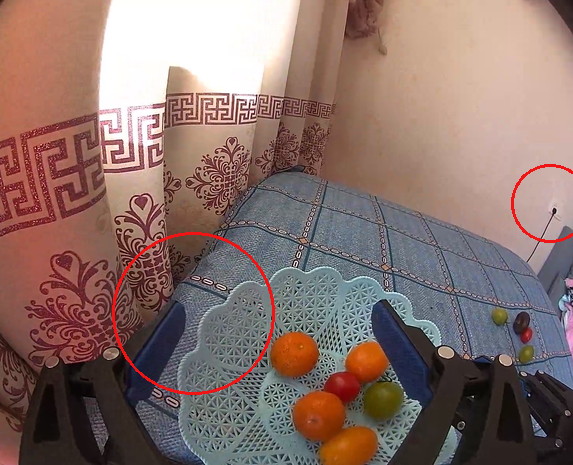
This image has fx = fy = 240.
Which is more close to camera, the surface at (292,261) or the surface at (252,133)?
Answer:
surface at (292,261)
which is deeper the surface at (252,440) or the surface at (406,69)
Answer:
surface at (406,69)
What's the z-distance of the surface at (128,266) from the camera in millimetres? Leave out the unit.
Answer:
191
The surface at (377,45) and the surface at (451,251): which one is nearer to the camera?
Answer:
surface at (451,251)
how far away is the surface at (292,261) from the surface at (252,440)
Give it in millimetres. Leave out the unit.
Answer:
218
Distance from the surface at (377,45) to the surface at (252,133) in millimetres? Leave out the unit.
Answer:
950
